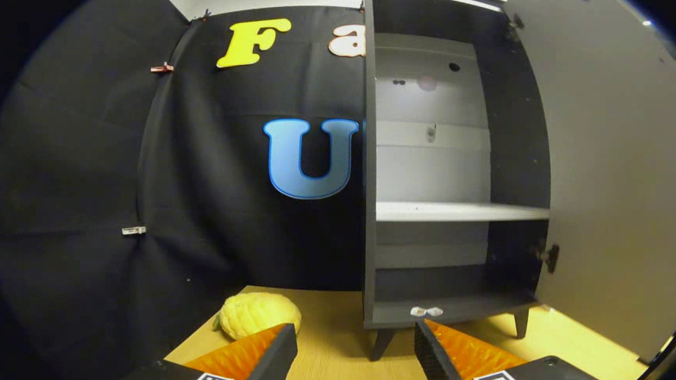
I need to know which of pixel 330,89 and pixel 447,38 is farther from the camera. Pixel 330,89
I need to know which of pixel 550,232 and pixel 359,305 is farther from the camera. Pixel 359,305
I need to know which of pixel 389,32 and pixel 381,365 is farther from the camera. Pixel 389,32
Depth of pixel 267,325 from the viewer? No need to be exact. Around 416 mm
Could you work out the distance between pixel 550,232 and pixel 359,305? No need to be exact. Around 559 mm
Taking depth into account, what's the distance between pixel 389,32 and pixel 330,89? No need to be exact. Around 308 mm
